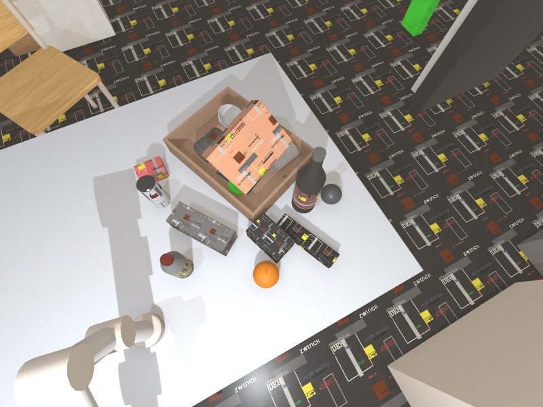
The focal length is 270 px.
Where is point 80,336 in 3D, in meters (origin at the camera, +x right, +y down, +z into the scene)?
(-0.517, 0.359, 0.729)

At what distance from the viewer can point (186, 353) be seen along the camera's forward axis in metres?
0.717

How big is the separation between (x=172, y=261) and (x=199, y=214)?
0.555 ft

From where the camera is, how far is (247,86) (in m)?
1.057

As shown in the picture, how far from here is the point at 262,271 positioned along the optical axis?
2.398ft

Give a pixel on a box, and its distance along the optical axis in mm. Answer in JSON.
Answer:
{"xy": [308, 241], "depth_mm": 793}

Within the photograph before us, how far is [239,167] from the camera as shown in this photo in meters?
0.771

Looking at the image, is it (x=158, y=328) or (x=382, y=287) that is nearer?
(x=158, y=328)

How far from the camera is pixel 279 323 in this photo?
74.6cm

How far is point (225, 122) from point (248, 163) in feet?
0.722

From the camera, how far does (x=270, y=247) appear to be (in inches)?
29.88

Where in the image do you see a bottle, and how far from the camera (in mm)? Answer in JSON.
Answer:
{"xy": [176, 264], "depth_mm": 683}

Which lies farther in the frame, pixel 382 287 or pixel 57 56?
pixel 57 56

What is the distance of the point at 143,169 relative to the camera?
88.3 centimetres

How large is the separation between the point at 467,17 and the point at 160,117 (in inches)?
62.01

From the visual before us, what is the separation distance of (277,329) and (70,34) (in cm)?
254.4

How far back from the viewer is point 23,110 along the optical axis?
130.9cm

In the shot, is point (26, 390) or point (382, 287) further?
point (382, 287)

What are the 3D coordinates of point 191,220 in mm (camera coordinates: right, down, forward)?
(-233, 48, 780)
